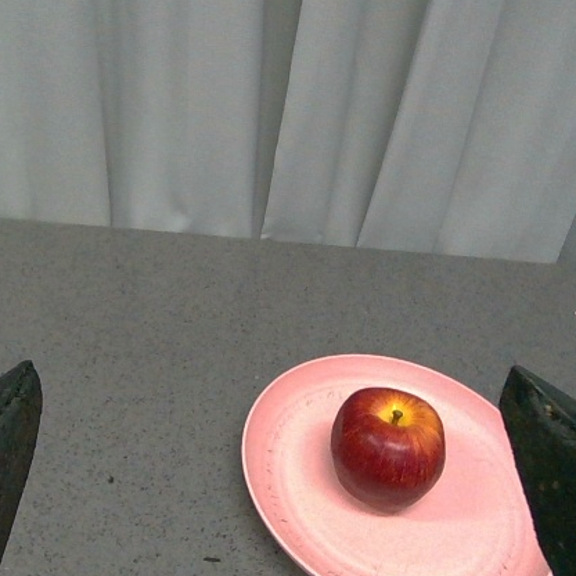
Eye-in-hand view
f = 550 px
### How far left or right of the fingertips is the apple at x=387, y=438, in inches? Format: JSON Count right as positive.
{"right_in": 4.0}

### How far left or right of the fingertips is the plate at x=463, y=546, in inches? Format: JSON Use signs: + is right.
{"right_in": 6.2}

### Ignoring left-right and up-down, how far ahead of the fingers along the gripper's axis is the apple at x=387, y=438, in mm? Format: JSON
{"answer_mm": 181}

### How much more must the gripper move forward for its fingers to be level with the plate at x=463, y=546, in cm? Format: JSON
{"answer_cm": 15.3}

